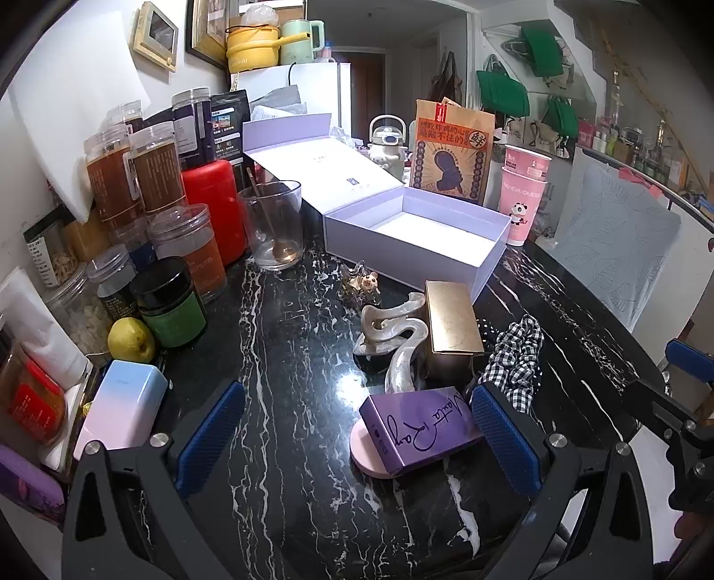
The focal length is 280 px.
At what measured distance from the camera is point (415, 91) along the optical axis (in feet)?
7.90

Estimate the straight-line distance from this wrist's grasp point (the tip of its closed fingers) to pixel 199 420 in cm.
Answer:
7.6

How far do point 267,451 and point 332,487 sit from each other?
57mm

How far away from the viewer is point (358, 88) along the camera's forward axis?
119.55 inches

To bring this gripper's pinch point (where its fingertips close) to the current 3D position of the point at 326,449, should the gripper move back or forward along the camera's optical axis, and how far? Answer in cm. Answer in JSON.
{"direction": "forward", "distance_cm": 5.1}

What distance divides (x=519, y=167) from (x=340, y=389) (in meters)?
0.43

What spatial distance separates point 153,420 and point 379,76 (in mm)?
4386

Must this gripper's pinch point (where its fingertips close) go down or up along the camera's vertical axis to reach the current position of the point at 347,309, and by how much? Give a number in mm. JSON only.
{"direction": "up", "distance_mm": 26}

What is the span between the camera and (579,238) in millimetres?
702

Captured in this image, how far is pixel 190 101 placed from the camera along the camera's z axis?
239 mm

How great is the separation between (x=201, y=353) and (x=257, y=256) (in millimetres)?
157

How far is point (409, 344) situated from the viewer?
0.22 meters

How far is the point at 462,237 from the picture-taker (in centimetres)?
44.3

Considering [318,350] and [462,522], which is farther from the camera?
[318,350]

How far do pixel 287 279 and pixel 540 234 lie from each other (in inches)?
76.89

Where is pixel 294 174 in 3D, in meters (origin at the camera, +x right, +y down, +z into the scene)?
(-0.101, -0.208, 0.405)

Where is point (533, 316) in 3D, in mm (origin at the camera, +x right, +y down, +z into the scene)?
(222, 18, 291)

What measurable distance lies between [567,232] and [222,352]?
41.83 inches

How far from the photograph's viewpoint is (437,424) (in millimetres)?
160

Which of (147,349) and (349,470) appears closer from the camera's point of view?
(349,470)

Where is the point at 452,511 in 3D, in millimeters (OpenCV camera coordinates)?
(66, 143, 139)

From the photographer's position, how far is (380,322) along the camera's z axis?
24.8 centimetres

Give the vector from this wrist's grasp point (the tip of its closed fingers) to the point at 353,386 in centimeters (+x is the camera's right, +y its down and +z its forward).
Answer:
(-0.2, 3.7, 9.6)

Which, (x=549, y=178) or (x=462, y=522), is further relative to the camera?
(x=549, y=178)

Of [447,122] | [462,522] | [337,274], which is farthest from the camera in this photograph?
[447,122]

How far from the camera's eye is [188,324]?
0.815 ft

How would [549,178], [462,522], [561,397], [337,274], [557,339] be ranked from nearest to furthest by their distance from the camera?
[462,522] < [561,397] < [557,339] < [337,274] < [549,178]
